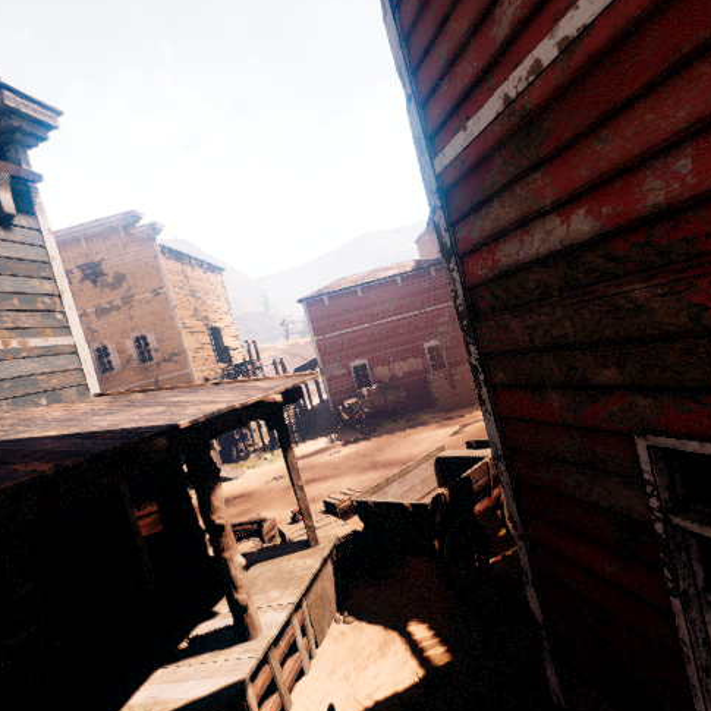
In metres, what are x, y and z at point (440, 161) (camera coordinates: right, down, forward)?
(0.55, -1.22, 2.97)

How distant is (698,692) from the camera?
1.92 m

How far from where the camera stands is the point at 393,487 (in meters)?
8.35

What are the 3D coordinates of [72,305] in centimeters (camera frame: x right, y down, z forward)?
(-375, -65, 659)

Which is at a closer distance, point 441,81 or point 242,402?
point 441,81

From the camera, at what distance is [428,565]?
8.12 metres

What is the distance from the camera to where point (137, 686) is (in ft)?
17.2

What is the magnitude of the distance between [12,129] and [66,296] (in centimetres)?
212

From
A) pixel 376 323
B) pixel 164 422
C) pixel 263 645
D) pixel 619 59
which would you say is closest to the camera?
pixel 619 59

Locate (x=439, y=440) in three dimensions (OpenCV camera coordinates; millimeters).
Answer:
(3105, 3147, 16873)

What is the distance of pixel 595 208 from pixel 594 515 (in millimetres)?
1556

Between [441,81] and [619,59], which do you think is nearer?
[619,59]

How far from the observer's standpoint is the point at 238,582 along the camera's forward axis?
5.50 meters

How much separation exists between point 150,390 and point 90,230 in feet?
66.0

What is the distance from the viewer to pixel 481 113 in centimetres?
246

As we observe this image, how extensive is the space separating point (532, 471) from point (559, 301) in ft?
3.80

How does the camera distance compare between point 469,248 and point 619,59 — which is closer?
point 619,59

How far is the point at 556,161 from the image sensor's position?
2062 millimetres

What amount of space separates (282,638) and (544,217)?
588 cm

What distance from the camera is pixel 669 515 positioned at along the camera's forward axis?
6.07ft

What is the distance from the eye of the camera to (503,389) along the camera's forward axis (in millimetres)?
2946

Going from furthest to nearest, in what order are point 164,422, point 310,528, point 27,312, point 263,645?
point 310,528, point 27,312, point 263,645, point 164,422

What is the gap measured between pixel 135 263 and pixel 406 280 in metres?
13.2
